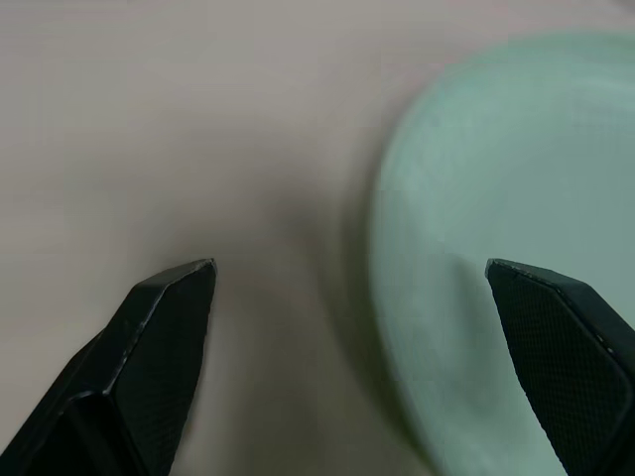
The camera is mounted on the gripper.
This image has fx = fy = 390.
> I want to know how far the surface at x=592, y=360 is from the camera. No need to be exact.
6 cm
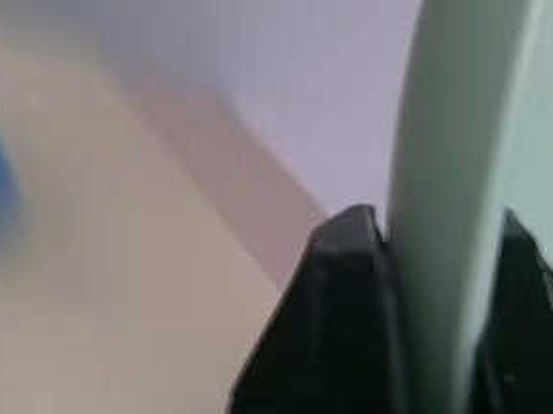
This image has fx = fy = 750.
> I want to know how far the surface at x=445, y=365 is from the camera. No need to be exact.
6 cm
